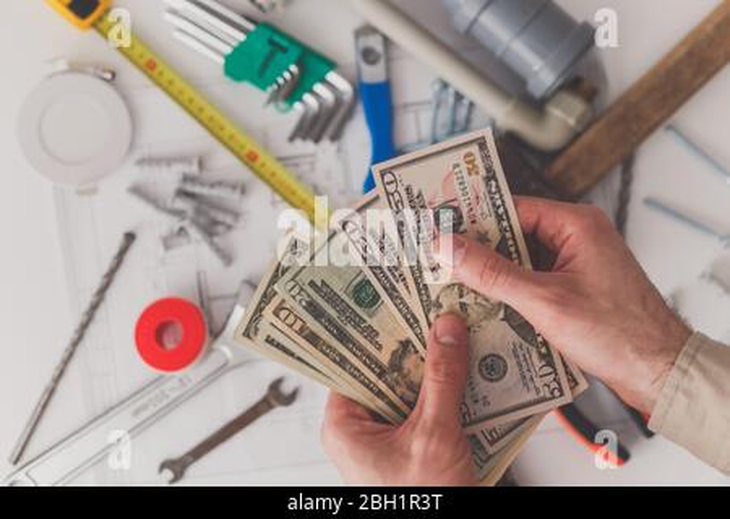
To grasp the red insulation tape roll near [171, 334], what opening width is needed?
a: 0.028 metres b: 0.048 metres c: 0.017 metres d: 0.081 metres
b

Could you estimate how far the open end wrench near [229, 430] is from the camera?
a: 2.066 metres b: 3.446 metres c: 1.239 metres d: 0.743 metres
d

The open end wrench near [229, 430] length?
a: 0.104 metres b: 0.052 metres c: 0.208 metres
a

